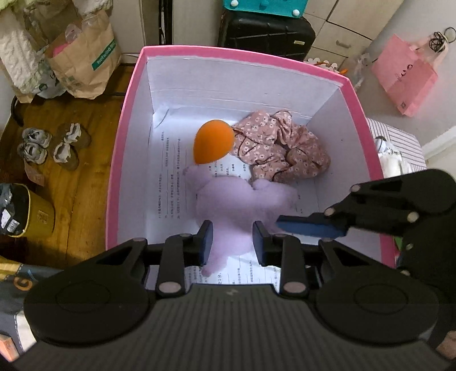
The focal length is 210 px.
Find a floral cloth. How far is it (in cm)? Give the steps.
Pixel: (284, 152)
Endpoints: (247, 116), (304, 178)
Size in pixels = sqrt((304 - 247)^2 + (178 - 116)^2) = 84 px
Real size ≈ 9.1 cm
Depth = focal length * real size / size in pixels = 210 * 9.1 / 84 = 22.8 cm
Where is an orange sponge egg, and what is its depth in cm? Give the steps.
Pixel: (214, 139)
Endpoints: (213, 120), (213, 161)
Size in pixels = 161 - 120 = 41 px
Real size ≈ 4.3 cm
Depth = focal length * real size / size in pixels = 210 * 4.3 / 41 = 22.0 cm
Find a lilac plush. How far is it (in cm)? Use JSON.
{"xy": [228, 201], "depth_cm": 19.1}
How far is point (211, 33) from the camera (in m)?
0.825
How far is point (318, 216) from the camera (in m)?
0.145
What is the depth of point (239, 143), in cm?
23.1
